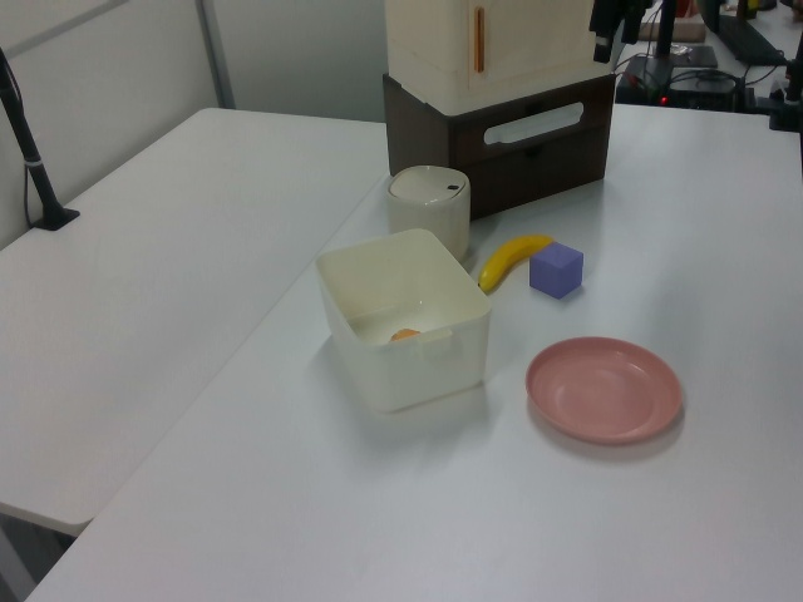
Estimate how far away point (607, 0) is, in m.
0.973
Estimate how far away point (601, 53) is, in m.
1.026
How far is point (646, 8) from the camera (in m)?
1.079
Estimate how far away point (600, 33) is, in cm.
99.6
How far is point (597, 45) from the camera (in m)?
1.024
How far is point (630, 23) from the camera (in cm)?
108.4
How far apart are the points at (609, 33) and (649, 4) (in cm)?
13.2
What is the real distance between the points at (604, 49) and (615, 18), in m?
0.041
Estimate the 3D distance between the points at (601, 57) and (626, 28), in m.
0.101
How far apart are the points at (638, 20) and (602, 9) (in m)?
0.122
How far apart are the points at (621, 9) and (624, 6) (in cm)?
0.4
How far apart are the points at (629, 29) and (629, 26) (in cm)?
0.3
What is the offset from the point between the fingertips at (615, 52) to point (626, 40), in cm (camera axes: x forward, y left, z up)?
2.6, -2.4, 2.5
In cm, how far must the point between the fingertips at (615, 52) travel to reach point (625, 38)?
4.4
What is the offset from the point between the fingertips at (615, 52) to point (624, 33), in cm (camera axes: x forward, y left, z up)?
2.3, -1.9, 3.4
